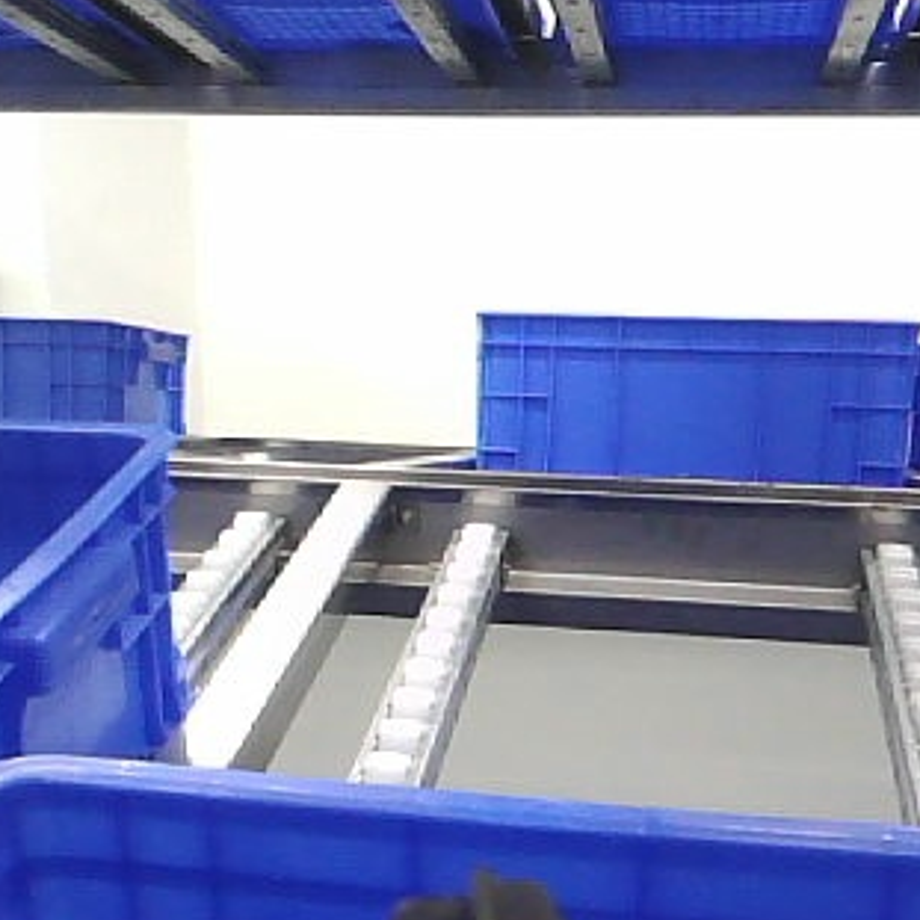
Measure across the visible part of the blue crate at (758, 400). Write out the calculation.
Real size ≈ 38.8 cm
Edges: (479, 393), (911, 404)
Size in the image = √((911 − 479)² + (404 − 393)²) = 432 px
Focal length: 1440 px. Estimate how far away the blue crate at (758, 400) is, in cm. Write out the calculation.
Distance from the camera = focal length × real size / size in the image = 1440 × 38.8 / 432 = 129.3 cm
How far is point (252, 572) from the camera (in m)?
0.993
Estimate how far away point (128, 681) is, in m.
0.713
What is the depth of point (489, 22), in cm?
163.6
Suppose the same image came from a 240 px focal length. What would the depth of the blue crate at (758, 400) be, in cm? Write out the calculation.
Distance from the camera = focal length × real size / size in the image = 240 × 38.8 / 432 = 21.6 cm
